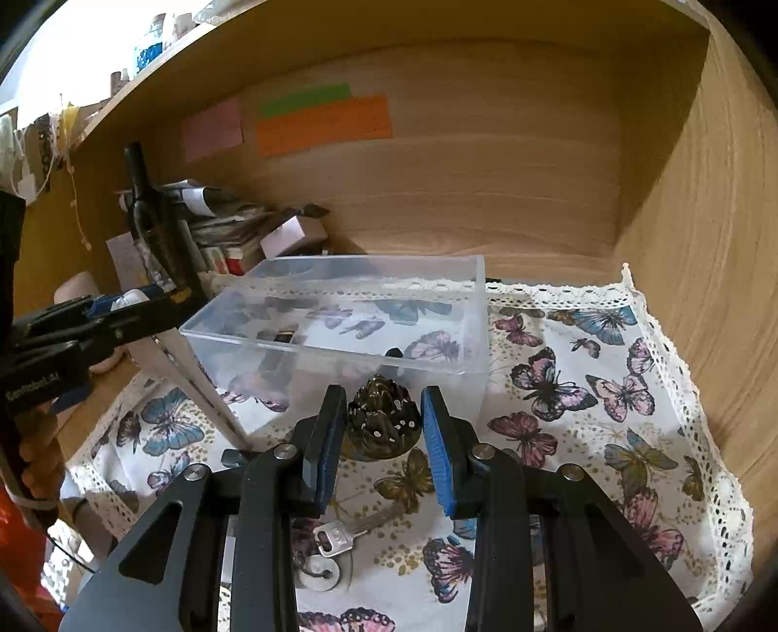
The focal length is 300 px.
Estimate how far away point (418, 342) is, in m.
0.30
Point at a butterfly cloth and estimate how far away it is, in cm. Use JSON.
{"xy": [607, 437], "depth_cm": 15.9}
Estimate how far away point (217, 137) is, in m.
0.38
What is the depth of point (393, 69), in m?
0.28
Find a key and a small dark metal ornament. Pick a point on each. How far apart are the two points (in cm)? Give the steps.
Key: pixel (348, 535), depth ≈ 14.9 cm
Small dark metal ornament: pixel (382, 423), depth ≈ 10.4 cm
Gap across the image ≈ 9.5 cm
Depth gap = 14.9 − 10.4 = 4.5 cm
Total distance = √(gap across the image² + depth gap²) = √(9.5² + 4.5²) = 10.5 cm
